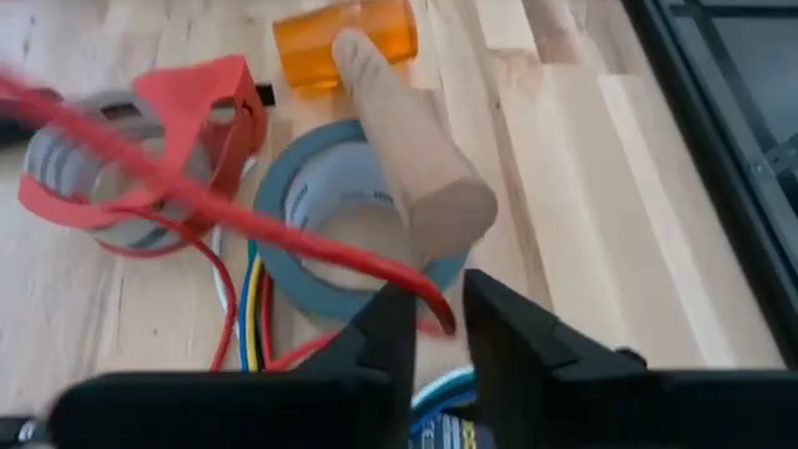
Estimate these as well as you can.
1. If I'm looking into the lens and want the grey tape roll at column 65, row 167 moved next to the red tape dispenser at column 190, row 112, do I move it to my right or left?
left
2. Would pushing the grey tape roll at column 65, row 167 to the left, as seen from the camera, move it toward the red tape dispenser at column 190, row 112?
no
